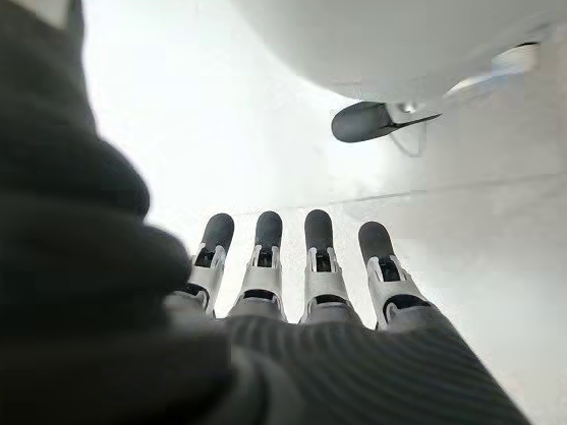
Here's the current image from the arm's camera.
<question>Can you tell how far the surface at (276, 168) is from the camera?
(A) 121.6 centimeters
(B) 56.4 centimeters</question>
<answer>(B)</answer>
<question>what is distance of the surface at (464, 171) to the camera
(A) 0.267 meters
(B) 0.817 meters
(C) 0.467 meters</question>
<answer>(C)</answer>
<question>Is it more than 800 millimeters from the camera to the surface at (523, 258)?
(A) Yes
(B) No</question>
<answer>(B)</answer>
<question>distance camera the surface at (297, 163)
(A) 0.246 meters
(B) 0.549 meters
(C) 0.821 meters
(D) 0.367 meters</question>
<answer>(B)</answer>
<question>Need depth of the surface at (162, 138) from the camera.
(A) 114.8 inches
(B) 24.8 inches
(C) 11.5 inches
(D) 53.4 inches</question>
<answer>(B)</answer>
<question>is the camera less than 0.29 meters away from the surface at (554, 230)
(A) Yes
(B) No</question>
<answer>(B)</answer>
